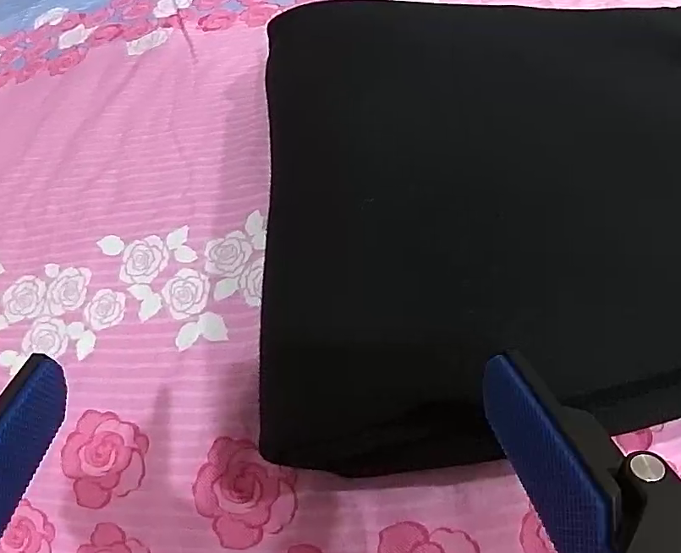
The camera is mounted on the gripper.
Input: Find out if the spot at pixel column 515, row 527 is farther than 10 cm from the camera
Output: yes
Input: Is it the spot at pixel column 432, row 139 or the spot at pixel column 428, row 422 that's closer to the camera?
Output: the spot at pixel column 428, row 422
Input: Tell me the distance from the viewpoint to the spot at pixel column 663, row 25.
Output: 21.1 cm
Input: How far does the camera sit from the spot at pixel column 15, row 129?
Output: 28.5 cm
